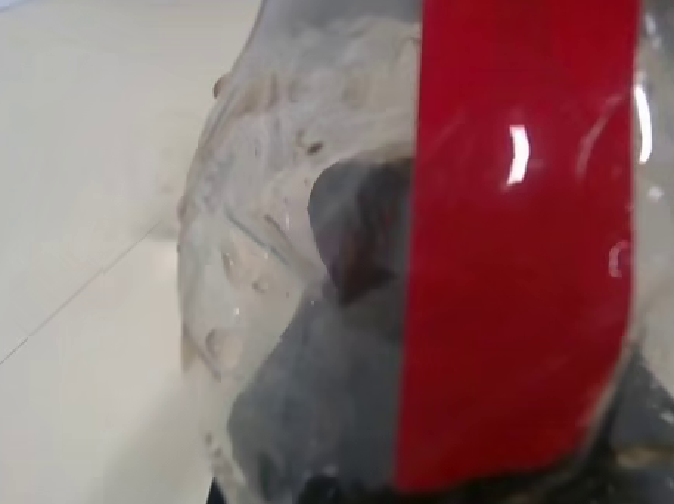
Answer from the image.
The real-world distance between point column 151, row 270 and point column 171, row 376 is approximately 6.4 cm.
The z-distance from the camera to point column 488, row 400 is 9.1 cm.
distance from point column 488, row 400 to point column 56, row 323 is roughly 20.0 cm
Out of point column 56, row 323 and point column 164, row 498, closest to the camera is point column 164, row 498.
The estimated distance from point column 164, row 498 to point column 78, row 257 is 13.6 cm.
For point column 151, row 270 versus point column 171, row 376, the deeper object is point column 151, row 270.
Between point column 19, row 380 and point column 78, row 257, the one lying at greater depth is point column 78, row 257.
